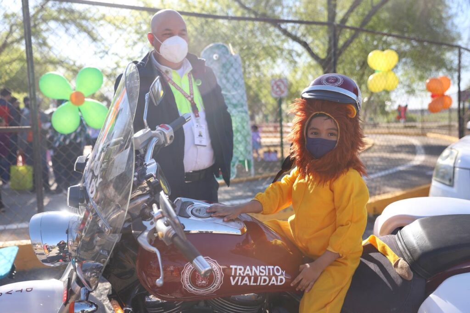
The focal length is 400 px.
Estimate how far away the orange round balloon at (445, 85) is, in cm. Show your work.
Edges: (439, 76), (445, 92)
True size ≈ 39.1 cm
Size in the image = √((445 − 439)² + (92 − 76)²) = 17 px
Depth = focal length × true size ÷ size in the image = 400 × 39.1 ÷ 17 = 920.0 cm
